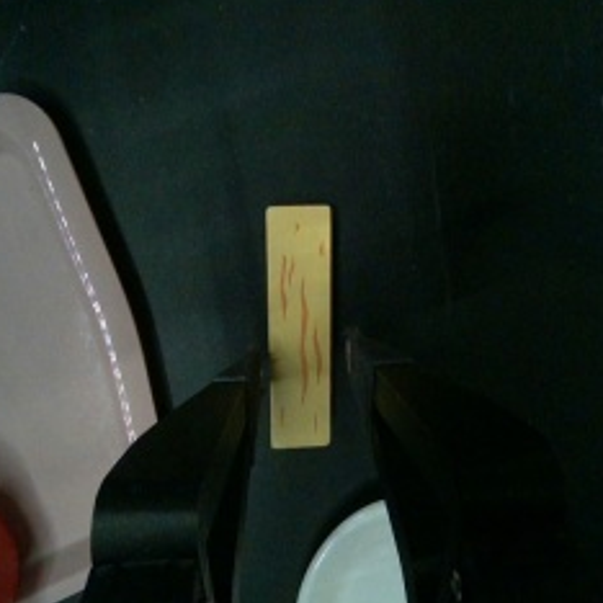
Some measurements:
The depth at the pink tray @ (57, 302) is 17.2cm.
The straight-line distance between pixel (403, 338) and pixel (16, 243) is 17.2cm.
The segment joining the pink tray @ (57, 302) and the yellow egg block @ (302, 328) has a length of 10.6cm.
The 3D distance between pixel (560, 315) and pixel (88, 197) comes to 21.6cm.
Pixel (459, 282) and pixel (411, 191) sit about 3.8cm from each other.
Relative to the camera, pixel (403, 338) sits at a depth of 18.7cm.
The yellow egg block @ (302, 328) has a depth from the camera of 17.1cm.
